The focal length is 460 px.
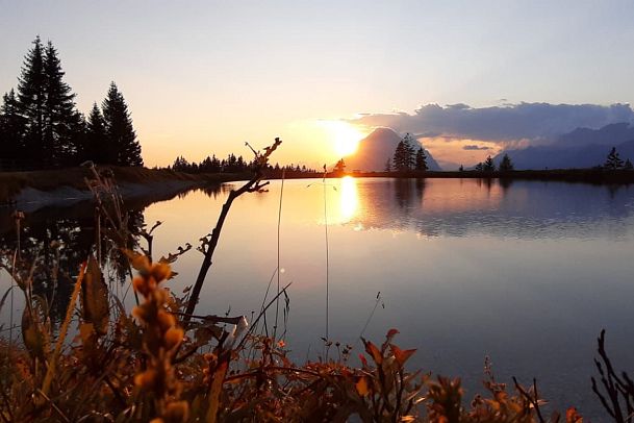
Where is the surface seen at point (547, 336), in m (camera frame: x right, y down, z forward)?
(3.92, 2.12, 7.88)

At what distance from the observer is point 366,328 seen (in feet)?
27.1

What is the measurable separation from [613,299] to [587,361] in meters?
3.86

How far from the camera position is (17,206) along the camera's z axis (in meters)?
32.7

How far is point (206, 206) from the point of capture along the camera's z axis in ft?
120

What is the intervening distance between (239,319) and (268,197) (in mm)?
50221

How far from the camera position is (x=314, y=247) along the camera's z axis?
55.4ft

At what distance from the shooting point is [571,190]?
173 feet

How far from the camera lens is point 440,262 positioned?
14.1m

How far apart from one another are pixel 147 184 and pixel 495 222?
49.7 meters

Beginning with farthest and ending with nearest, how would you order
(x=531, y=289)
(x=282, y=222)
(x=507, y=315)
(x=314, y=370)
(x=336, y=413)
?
1. (x=282, y=222)
2. (x=531, y=289)
3. (x=507, y=315)
4. (x=314, y=370)
5. (x=336, y=413)

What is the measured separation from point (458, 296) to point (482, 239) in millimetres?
8714

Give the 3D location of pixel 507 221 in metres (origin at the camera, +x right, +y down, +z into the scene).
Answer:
(9.75, 0.51, 23.66)

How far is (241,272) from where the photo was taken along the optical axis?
488 inches

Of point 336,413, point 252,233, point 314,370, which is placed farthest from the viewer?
point 252,233

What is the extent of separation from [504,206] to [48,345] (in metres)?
33.7

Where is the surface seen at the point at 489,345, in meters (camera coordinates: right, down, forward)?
(2.78, 2.15, 7.43)

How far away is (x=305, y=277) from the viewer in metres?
12.0

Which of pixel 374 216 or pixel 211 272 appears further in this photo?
pixel 374 216

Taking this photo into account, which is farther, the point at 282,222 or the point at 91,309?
the point at 282,222

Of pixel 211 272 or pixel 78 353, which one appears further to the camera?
pixel 211 272

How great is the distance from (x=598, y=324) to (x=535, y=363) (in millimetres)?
2537

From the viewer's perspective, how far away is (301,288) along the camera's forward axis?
11.0 metres
